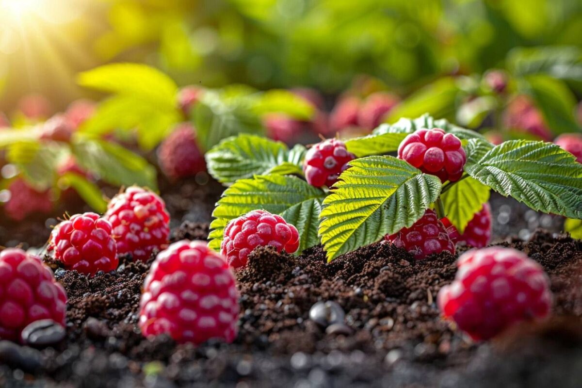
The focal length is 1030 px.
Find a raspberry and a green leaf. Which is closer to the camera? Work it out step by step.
Raspberry: pixel (495, 292), depth ≈ 20.0 cm
Green leaf: pixel (373, 203), depth ≈ 24.4 cm
Comparison: 20.0 < 24.4
Closer: raspberry
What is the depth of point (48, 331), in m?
0.22
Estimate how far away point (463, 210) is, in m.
0.27
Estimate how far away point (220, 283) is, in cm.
21.3
